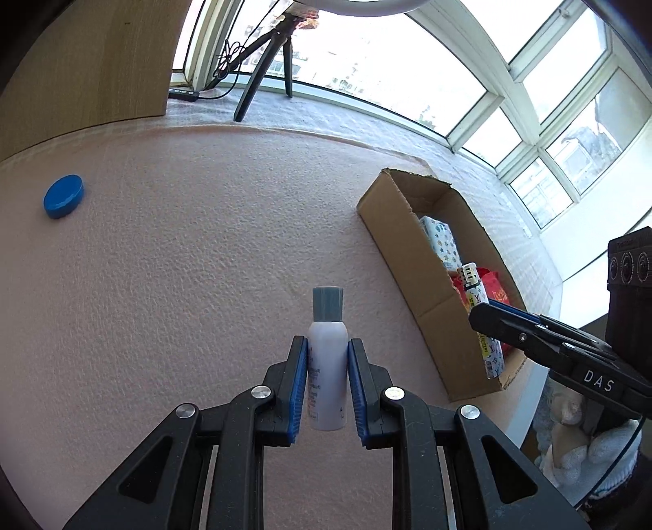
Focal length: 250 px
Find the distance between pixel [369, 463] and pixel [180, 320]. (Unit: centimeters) about 17.5 centimeters
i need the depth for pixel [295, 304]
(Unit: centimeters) about 19.9 centimeters
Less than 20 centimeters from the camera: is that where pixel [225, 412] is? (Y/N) Y
